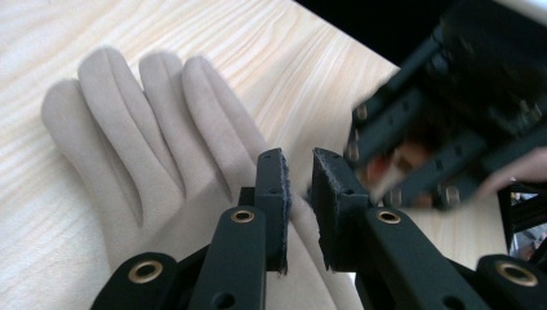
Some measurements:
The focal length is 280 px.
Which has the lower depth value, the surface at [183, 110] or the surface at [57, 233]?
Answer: The surface at [57, 233], it seems.
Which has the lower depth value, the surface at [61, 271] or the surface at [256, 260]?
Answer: The surface at [256, 260], it seems.
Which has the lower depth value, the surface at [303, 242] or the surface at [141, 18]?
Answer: The surface at [303, 242], it seems.
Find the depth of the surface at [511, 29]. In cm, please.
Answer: Roughly 10.7cm from the viewpoint.
